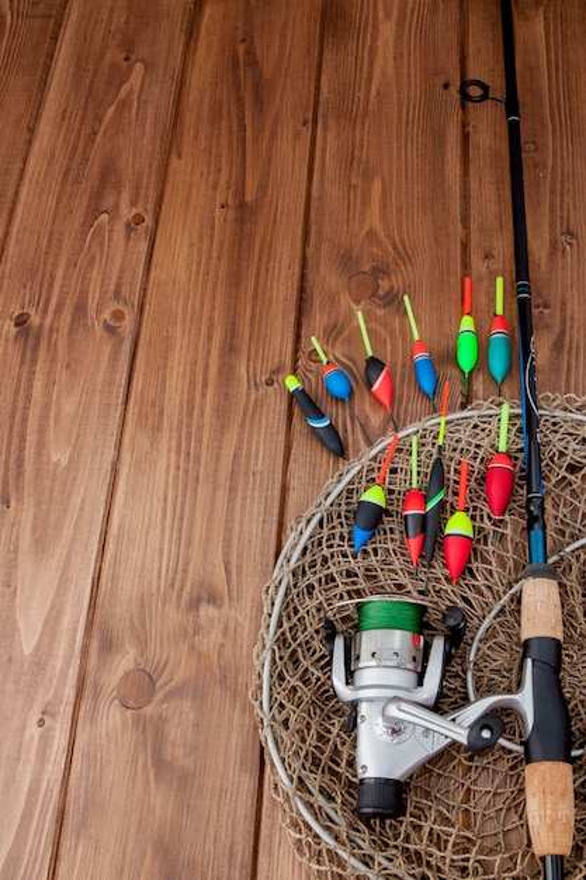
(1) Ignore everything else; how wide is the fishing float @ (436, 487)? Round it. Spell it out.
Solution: One centimetre
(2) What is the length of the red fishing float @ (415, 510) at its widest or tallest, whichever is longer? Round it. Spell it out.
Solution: Eight centimetres
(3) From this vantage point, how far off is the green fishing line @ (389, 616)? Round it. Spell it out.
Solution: Ninety centimetres
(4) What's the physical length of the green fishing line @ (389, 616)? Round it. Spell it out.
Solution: Four centimetres
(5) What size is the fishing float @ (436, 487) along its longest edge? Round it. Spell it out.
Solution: Twelve centimetres
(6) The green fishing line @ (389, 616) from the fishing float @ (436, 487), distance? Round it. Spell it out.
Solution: Ten centimetres
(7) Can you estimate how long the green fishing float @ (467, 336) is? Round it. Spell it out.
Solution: Eight centimetres
